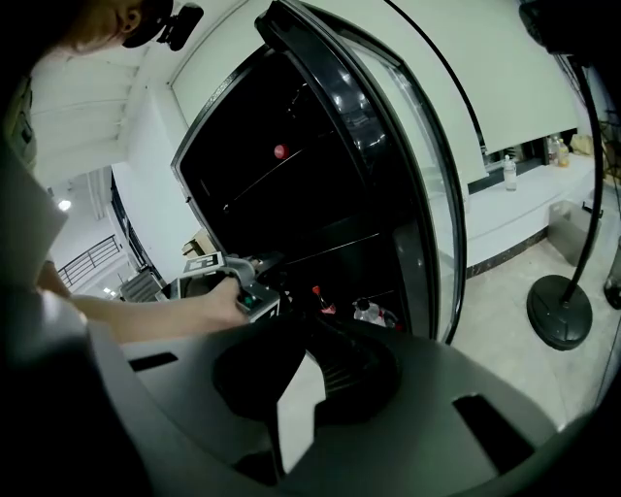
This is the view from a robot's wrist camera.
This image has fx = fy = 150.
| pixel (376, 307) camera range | 0.39 m |
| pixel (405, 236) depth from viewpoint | 0.14 m |
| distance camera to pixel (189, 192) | 0.27 m |
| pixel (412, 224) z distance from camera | 0.13 m |
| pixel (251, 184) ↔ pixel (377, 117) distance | 0.28 m |
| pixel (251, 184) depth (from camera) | 0.30 m |
